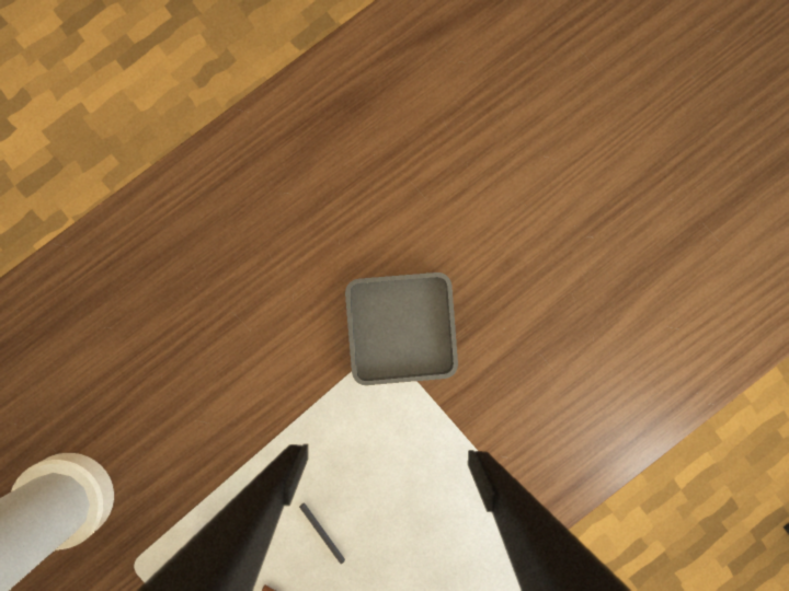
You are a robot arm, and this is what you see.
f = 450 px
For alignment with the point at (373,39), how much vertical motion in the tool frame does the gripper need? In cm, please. 30.5 up
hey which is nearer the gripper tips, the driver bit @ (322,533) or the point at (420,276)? point at (420,276)
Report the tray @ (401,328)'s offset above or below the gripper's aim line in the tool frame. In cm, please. 0.5 up
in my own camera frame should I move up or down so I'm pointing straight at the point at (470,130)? up
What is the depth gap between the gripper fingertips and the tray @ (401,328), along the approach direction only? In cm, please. 29.7
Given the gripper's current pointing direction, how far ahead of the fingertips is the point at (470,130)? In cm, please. 31.3
